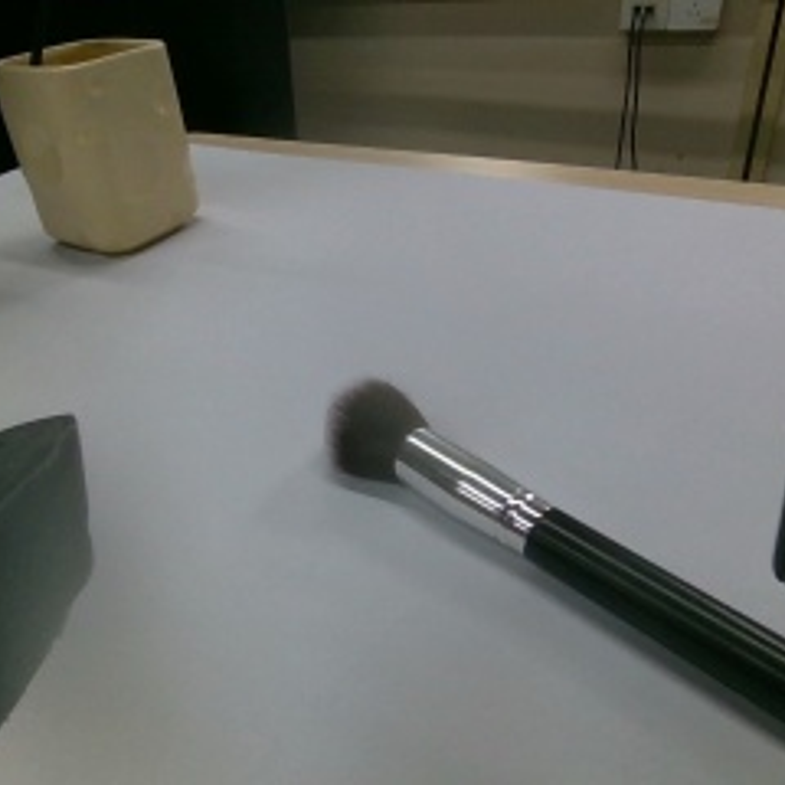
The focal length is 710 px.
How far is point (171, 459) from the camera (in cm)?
26.2
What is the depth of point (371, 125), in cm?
171.0
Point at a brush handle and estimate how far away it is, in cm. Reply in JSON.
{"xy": [740, 652], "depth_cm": 16.2}
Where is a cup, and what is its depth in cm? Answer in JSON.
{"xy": [89, 106], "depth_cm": 38.0}
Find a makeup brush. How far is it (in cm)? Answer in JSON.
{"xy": [387, 449], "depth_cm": 22.8}
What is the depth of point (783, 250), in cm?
35.4
